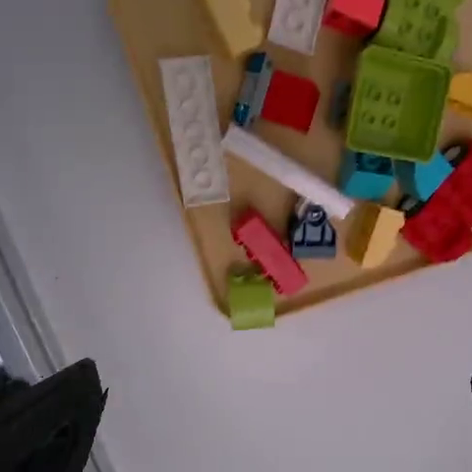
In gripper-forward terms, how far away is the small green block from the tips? 6.3 inches
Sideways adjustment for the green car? 3.4 inches right
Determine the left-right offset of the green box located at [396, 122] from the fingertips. 2.9 inches right
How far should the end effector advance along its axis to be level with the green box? 7.8 inches
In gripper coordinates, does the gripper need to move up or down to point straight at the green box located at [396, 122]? up
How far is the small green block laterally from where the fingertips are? 1.1 inches left
